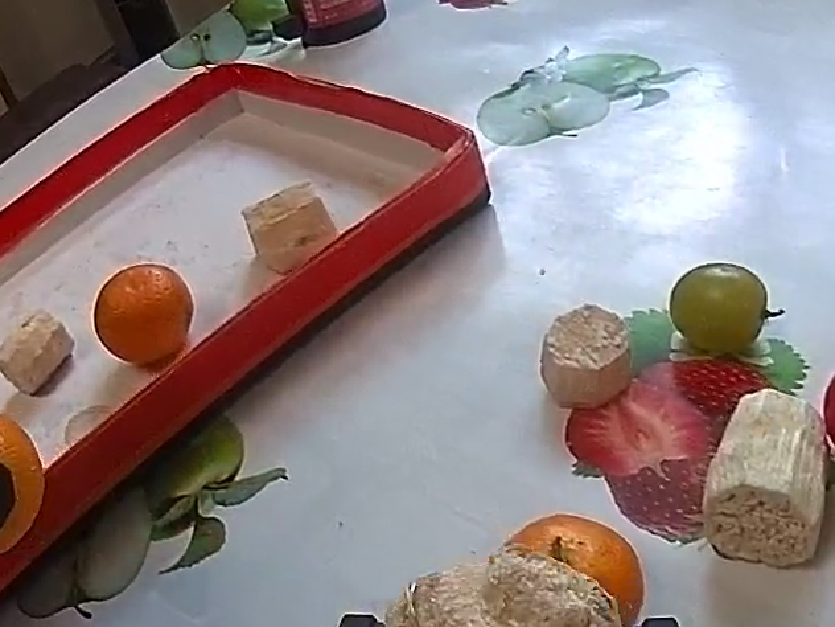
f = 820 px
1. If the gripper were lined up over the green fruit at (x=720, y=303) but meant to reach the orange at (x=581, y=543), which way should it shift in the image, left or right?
Left
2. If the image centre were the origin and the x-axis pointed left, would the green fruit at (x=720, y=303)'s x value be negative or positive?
Negative
